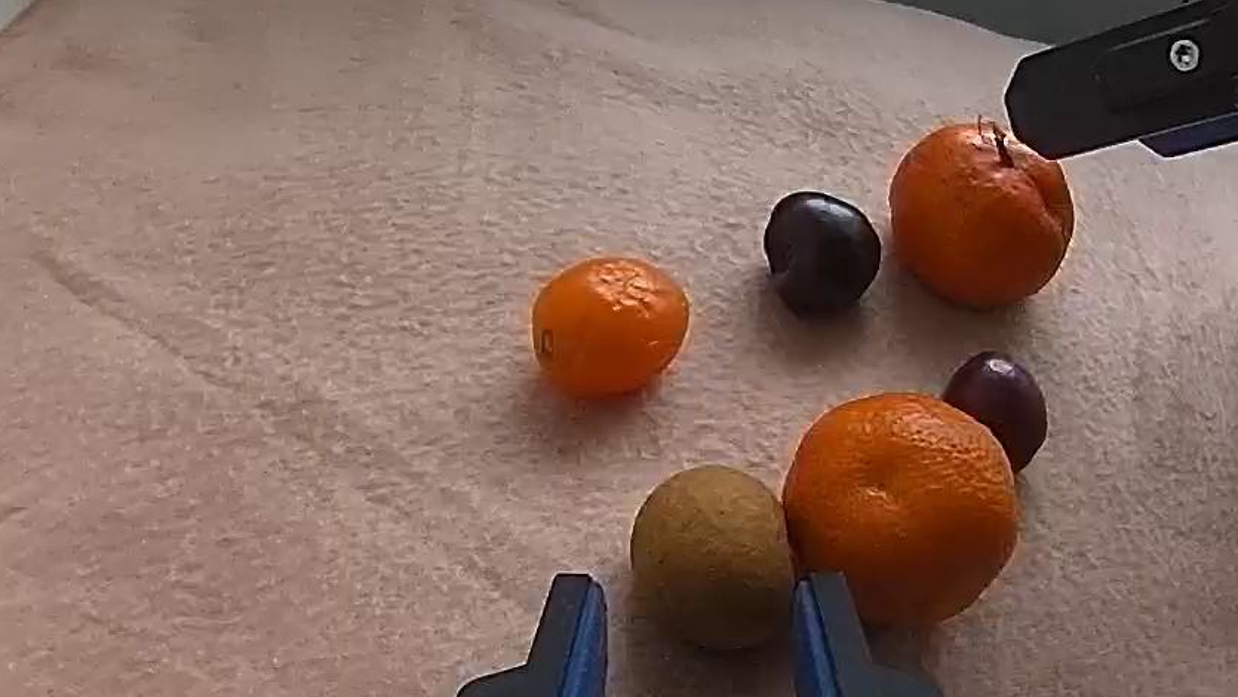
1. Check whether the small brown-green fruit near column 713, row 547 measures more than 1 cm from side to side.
Yes
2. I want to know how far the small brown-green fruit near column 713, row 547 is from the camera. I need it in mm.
126 mm
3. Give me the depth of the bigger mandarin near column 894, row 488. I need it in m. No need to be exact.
0.13 m
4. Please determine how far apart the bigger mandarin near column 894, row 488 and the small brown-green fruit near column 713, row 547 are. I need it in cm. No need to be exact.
3 cm
